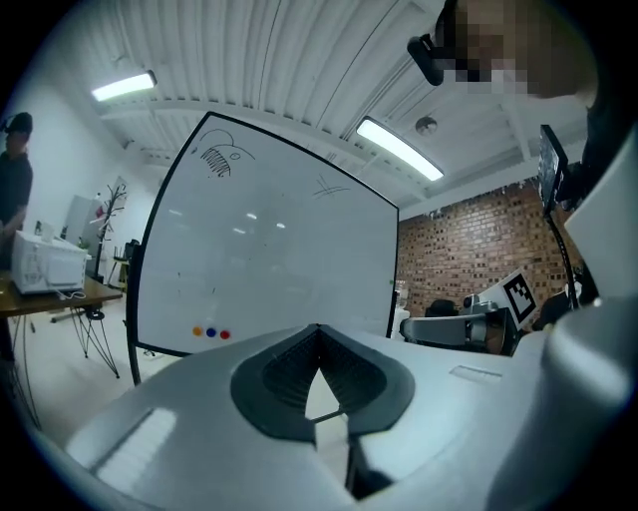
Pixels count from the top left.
**The blue magnet seen at (210, 332) is how far from the camera? In cm, please. Just the number.**
39.4

**With the surface at (266, 256) as zero, what's the depth of the surface at (326, 156)? In cm, please. Just the number.**
153.4

**The surface at (436, 261) nearer to the lens than the surface at (334, 255)?**
No.

**From where this photo was taken, how far away is the surface at (343, 193)? In cm, please. Just the number.**
71.3

**How far off is the surface at (297, 247) from whoever took this picture? In cm, please. Just the number.**
57.3

